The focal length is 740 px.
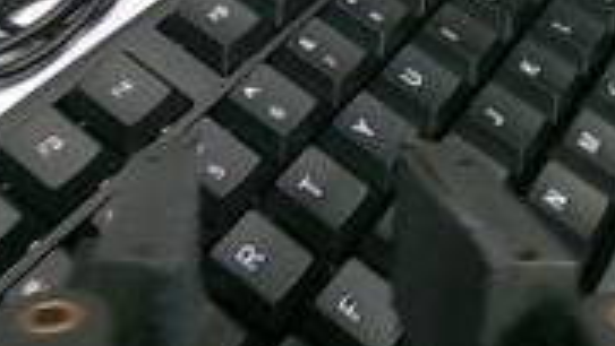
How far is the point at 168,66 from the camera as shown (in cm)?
14.8

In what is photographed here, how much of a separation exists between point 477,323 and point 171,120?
8.4 centimetres

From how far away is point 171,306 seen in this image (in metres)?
0.07

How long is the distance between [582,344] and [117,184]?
8.6 centimetres

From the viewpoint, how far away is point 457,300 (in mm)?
79

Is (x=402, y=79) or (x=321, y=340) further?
(x=402, y=79)

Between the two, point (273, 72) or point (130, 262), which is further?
point (273, 72)

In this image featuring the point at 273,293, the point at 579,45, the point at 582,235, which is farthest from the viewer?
the point at 579,45

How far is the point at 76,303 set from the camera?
6.5 cm

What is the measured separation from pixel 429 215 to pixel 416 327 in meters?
0.01

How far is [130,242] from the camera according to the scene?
73 millimetres

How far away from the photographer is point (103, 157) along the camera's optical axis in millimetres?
131

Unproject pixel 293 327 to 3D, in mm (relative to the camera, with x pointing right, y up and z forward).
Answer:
(-3, -26, 124)

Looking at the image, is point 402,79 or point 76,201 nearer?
point 76,201

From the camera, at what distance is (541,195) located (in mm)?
150

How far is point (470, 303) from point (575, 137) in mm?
97

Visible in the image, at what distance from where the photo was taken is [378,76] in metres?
0.16

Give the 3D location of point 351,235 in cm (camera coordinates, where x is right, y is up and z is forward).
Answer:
(0.8, -1.2, 13.8)

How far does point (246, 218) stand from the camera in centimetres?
13.0

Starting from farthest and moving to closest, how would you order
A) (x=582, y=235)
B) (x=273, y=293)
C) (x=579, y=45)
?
(x=579, y=45)
(x=582, y=235)
(x=273, y=293)

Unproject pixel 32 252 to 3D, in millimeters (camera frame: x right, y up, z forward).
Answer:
(-46, -13, 119)

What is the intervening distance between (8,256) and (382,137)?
2.90 inches
